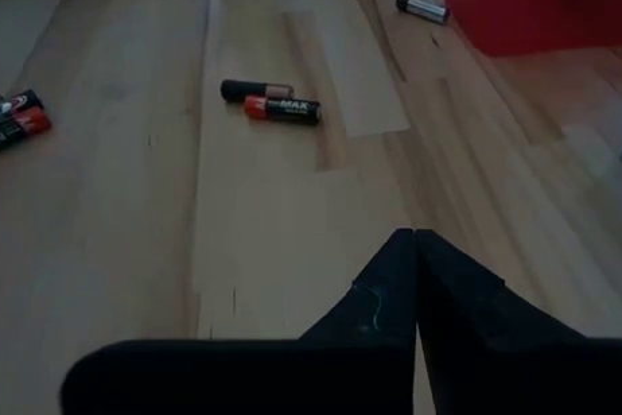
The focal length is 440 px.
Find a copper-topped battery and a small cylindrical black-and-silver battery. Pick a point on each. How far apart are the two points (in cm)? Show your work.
Copper-topped battery: at (237, 89), depth ≈ 29.3 cm
Small cylindrical black-and-silver battery: at (426, 10), depth ≈ 37.6 cm
Offset in the image plane ≈ 16.1 cm
Depth offset = 37.6 - 29.3 = 8.3 cm
Straight-line distance = √(offset in the image plane² + depth offset²) = √(16.1² + 8.3²) = 18.1 cm
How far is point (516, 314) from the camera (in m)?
0.06
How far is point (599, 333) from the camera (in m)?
0.19
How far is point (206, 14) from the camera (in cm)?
38.8
